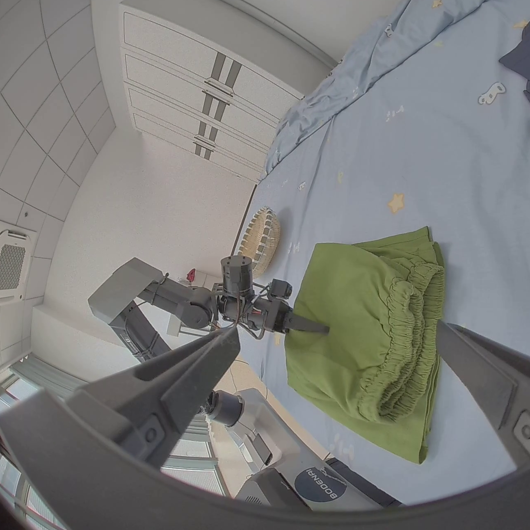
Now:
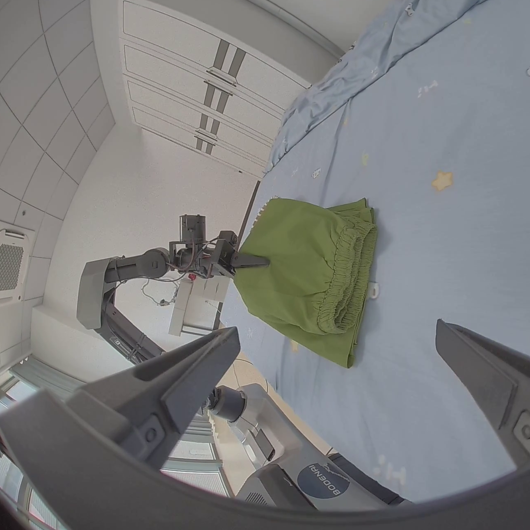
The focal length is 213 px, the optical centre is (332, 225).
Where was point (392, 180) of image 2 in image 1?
[357, 199]
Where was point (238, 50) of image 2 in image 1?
[234, 62]
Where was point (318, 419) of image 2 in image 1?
[292, 402]
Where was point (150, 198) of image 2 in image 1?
[150, 201]
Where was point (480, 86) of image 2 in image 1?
[436, 114]
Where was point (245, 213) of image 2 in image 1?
[243, 214]
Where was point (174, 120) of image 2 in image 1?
[174, 127]
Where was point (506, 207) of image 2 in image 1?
[438, 228]
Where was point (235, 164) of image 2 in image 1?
[232, 169]
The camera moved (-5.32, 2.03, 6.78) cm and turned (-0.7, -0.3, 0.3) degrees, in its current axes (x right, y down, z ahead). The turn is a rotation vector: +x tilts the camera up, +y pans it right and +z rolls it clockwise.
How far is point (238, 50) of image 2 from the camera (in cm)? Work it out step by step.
Match in image 1: (234, 62)
Lens distortion: too large to triangulate
Depth ≈ 101.7 cm
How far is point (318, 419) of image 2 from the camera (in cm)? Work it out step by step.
Match in image 1: (292, 402)
Lens distortion: too large to triangulate
Depth ≈ 28.7 cm
